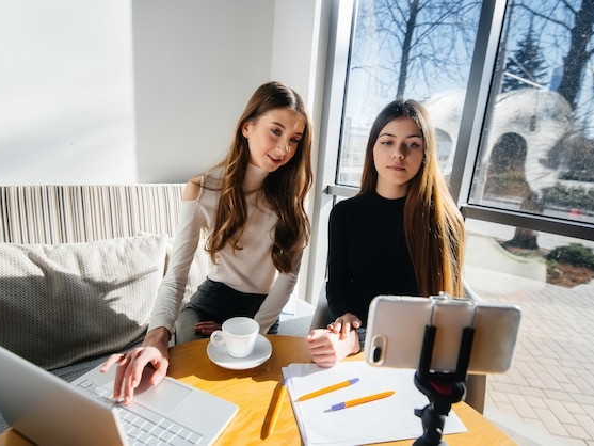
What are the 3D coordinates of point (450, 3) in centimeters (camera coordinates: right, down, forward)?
(79, -113, 168)

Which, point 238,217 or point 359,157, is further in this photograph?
point 359,157

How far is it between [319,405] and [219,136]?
5.24 ft

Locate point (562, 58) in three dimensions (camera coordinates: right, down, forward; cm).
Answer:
(111, -69, 138)

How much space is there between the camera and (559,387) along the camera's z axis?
1599mm

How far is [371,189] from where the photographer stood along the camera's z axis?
1.27 metres

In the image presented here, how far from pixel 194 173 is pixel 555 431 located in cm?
217

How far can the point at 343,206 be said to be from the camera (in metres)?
1.28

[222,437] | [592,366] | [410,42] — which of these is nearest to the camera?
[222,437]

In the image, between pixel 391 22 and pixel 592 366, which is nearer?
pixel 592 366

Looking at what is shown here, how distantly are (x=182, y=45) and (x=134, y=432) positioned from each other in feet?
5.57

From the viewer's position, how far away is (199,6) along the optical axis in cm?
165

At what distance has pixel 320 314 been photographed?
4.13 ft

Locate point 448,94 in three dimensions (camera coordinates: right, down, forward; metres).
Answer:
(0.79, -0.67, 1.70)

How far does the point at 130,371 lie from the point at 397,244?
2.98 ft

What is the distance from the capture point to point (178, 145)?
170 cm

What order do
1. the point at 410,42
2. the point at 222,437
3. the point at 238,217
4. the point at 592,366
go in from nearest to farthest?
the point at 222,437 → the point at 238,217 → the point at 592,366 → the point at 410,42

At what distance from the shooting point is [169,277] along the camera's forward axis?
1.04 metres

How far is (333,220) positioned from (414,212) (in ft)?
1.00

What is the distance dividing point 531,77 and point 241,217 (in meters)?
1.41

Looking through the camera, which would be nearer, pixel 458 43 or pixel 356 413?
pixel 356 413

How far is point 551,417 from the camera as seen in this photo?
1557 millimetres

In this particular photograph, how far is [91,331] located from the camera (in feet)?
3.60
